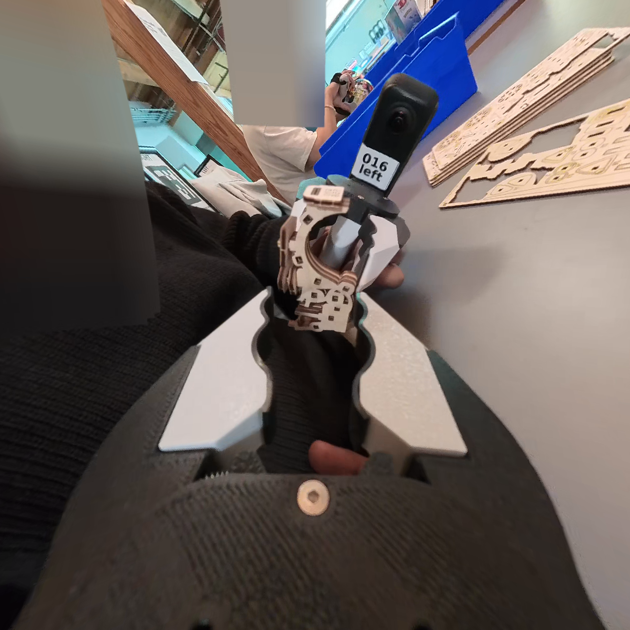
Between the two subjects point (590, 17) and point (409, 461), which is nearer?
point (409, 461)

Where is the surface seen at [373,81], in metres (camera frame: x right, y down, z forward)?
(0.262, -1.053, 1.190)

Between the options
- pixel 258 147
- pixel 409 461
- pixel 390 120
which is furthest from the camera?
pixel 258 147

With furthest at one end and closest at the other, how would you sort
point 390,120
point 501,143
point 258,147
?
point 258,147
point 501,143
point 390,120

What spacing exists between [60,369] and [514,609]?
0.21 metres

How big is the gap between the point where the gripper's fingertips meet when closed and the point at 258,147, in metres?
1.15

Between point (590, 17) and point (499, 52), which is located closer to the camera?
point (590, 17)

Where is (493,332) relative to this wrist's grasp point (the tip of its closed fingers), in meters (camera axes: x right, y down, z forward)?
(0.109, 0.025, 0.009)

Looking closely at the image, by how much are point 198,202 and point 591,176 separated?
3.239 ft

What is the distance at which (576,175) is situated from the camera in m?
0.18

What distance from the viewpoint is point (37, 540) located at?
12.5cm

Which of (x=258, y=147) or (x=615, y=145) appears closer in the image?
(x=615, y=145)

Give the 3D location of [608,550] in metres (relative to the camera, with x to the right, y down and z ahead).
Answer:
(0.097, 0.078, 0.087)

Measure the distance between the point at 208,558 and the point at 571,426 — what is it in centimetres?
14.4

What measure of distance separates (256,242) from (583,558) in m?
0.39

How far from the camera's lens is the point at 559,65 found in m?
0.27

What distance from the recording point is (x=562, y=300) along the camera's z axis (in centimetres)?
14.5

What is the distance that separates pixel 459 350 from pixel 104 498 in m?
0.18

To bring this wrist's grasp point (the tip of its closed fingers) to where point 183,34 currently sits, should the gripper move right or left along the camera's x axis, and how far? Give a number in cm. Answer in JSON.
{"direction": "left", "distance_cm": 208.8}

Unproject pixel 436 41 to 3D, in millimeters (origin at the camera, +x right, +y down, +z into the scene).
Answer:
(176, -394, 381)

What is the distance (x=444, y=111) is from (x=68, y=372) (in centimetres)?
59.0

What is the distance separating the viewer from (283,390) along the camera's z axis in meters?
0.22

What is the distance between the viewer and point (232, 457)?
0.07m

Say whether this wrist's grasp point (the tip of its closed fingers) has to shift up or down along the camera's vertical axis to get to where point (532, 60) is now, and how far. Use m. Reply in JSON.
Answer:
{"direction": "up", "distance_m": 0.324}

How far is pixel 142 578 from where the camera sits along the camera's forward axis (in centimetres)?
4.1

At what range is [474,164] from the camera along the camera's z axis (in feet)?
0.97

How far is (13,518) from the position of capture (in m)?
0.12
